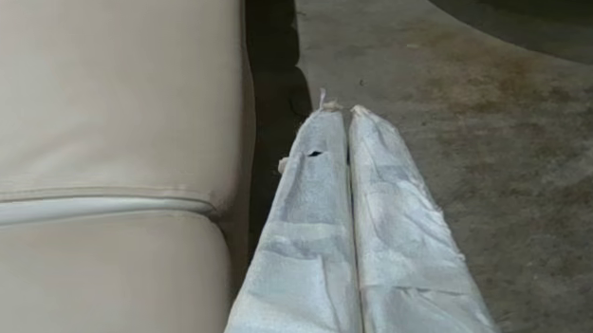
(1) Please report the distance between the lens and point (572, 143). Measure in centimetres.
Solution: About 108.7 cm
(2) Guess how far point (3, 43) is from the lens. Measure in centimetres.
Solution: About 55.9 cm
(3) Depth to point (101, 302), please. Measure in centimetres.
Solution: About 36.8 cm
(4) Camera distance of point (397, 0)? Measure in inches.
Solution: About 56.6 in
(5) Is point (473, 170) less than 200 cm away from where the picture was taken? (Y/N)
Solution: Y
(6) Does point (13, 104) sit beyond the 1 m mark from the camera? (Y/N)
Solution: N
